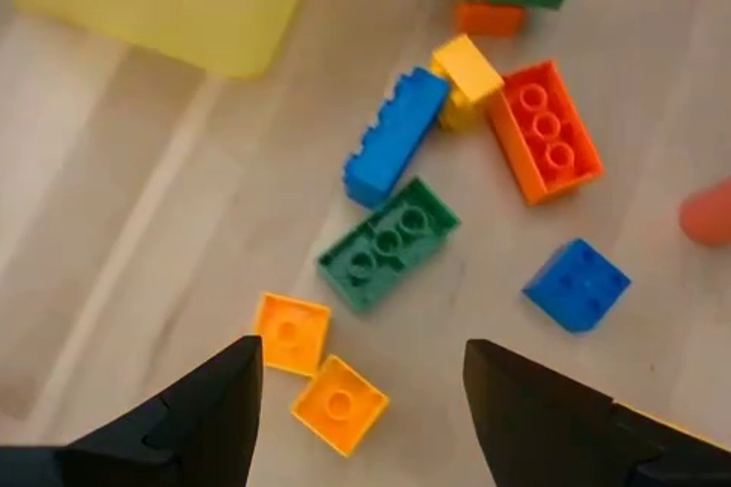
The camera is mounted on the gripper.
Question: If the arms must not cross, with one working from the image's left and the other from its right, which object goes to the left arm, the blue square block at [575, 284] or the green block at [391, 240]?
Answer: the green block

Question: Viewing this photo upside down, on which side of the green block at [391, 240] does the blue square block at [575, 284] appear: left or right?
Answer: left

